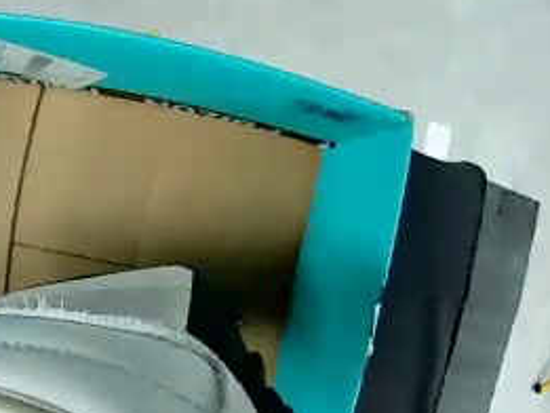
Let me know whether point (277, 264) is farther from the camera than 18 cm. Yes
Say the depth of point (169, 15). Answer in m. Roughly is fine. 1.12 m
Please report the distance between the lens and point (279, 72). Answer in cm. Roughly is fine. 23 cm
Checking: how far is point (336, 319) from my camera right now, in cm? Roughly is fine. 29 cm
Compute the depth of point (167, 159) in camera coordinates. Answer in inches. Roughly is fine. 14 in
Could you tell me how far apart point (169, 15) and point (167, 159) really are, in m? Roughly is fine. 0.92 m
